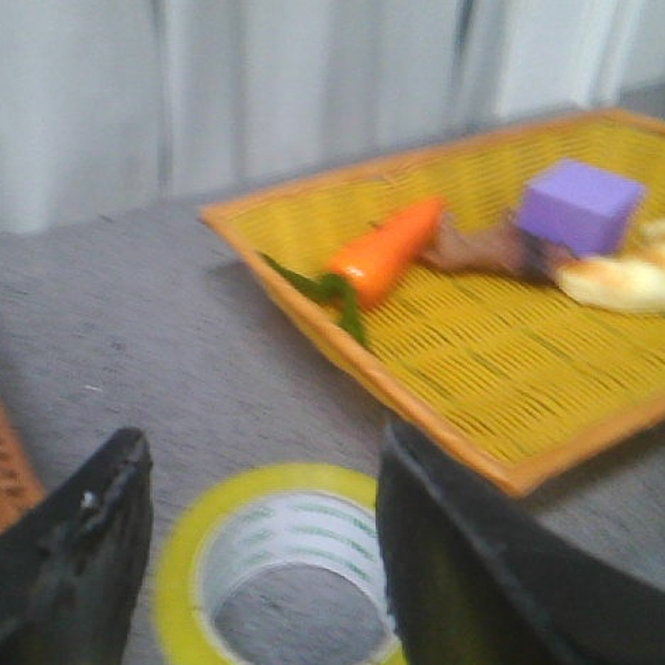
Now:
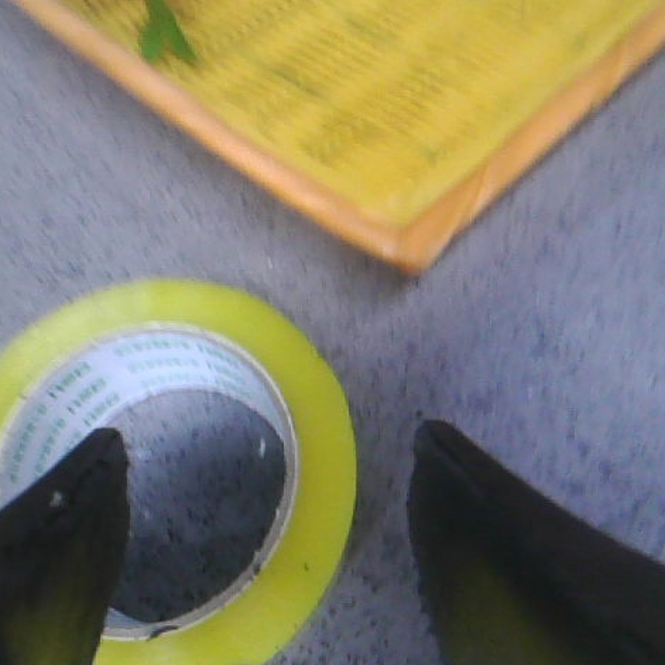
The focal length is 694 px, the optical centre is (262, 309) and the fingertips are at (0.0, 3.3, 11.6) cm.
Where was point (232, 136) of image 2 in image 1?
[402, 386]
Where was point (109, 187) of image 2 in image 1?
[284, 419]
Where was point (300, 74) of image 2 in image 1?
[437, 378]
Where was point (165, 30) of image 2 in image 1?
[352, 328]
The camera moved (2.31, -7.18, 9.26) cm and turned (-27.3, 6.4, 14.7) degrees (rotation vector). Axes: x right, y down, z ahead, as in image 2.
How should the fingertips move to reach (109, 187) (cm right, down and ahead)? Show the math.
Match in image 1: (284, 419)
Lens distortion: small
With the camera's turn undone = (284, 419) rotated by (27.3, -6.4, -14.7) degrees = (189, 84)
Parallax in y = 84 - 187 = -103 px
Pixels from centre = 84 - 309 = -225 px
Depth = (focal length * move down - pixels from centre * move ahead) / parallax = (694 * (-7.18) - (-225) * 9.26) / (-103) = (-4982.92 - (-2083.5)) / (-103) = -2899.42 / (-103) = 28.1 cm
Right of the camera = (x - centre x) * depth / focal length = (109 - 262) * 28.1 / 694 = -6.2 cm
Down from the camera = (y - centre y) * depth / focal length = (187 - 309) * 28.1 / 694 = -4.9 cm
Offset = (right, down, depth) - fingertips = (-6.2, -4.9, 28.1) - (0.0, 3.3, 11.6) = (-6.2, -8.2, 16.5) cm
Between the fingers? no
